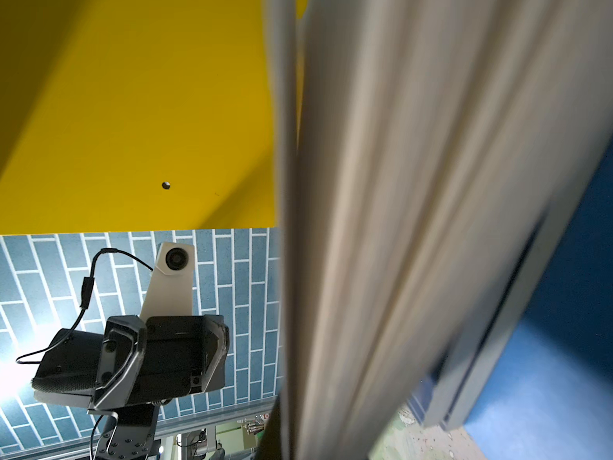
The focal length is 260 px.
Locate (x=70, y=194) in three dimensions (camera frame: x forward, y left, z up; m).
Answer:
(0.188, 0.170, 0.024)

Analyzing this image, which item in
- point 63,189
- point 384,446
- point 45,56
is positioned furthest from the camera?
point 384,446

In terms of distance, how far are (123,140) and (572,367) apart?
248 millimetres

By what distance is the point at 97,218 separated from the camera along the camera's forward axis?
0.200m

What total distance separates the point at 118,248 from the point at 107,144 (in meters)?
0.436

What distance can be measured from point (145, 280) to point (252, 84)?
528 millimetres

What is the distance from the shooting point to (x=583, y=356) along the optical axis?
68 millimetres

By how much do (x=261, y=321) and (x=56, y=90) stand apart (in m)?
0.630

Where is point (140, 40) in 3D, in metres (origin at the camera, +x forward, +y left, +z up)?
(0.169, 0.105, 0.111)

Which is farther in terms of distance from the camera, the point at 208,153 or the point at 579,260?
the point at 208,153

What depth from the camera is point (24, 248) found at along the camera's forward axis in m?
0.482

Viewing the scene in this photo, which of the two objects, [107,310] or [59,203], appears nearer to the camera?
[59,203]

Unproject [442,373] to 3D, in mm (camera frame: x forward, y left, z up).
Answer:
(85, -44, -43)

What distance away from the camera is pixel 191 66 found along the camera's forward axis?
7.13 inches

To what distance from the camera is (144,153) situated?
0.192m

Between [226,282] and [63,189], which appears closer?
[63,189]

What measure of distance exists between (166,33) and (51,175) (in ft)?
0.394

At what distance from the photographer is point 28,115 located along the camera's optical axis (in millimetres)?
166

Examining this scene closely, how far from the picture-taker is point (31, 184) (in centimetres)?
18.0

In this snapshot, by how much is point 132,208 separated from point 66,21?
11.0 cm

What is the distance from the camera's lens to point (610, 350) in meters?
0.063

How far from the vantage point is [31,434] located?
0.624 metres

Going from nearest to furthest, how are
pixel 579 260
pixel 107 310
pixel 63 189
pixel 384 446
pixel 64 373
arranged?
pixel 579 260
pixel 63 189
pixel 64 373
pixel 384 446
pixel 107 310
